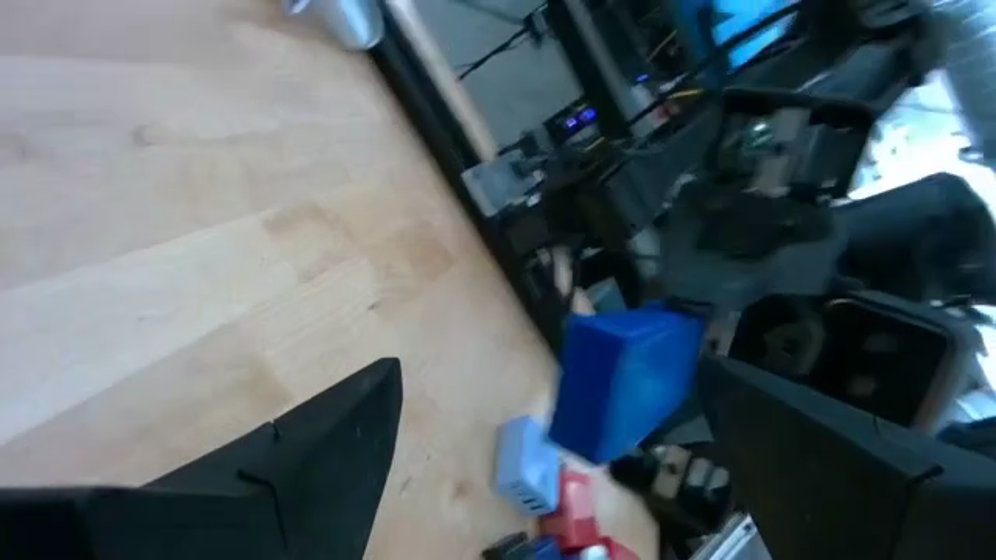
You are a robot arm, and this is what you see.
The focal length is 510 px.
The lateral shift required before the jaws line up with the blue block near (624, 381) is 18mm right.
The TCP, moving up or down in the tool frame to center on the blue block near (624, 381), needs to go 5mm down.
